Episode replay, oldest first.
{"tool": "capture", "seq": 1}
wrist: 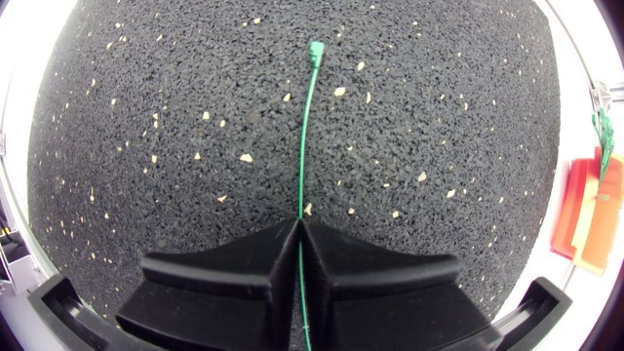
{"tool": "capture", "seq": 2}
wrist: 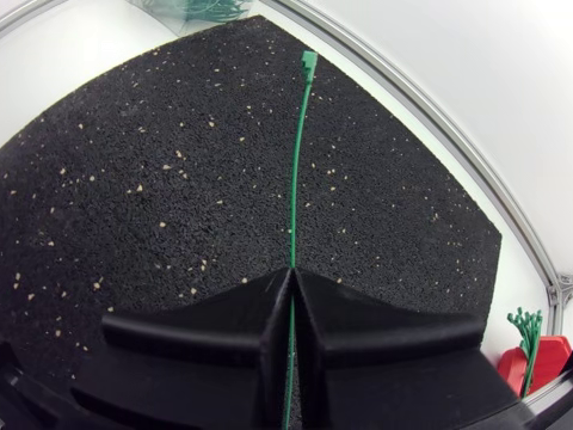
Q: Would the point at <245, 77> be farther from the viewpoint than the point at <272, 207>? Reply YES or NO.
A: YES
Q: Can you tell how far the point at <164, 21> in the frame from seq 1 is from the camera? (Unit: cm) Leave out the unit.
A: 10.5
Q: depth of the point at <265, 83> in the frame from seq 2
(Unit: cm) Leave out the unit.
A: 31.5
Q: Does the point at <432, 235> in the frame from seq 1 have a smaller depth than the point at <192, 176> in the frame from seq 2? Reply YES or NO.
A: YES
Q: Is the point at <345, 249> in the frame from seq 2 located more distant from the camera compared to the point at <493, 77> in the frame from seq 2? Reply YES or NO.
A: NO
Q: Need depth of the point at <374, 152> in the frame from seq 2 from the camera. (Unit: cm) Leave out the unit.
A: 33.2
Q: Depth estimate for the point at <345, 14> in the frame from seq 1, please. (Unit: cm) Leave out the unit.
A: 10.7
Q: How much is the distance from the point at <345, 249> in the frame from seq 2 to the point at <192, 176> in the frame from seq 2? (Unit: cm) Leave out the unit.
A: 16.0
